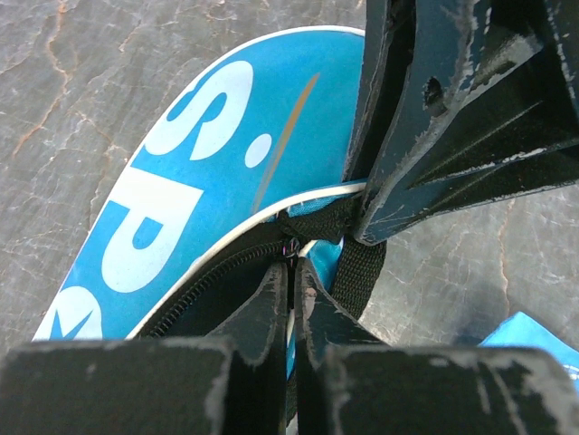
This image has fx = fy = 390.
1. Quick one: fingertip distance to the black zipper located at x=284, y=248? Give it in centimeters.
Close to 1.6 cm.
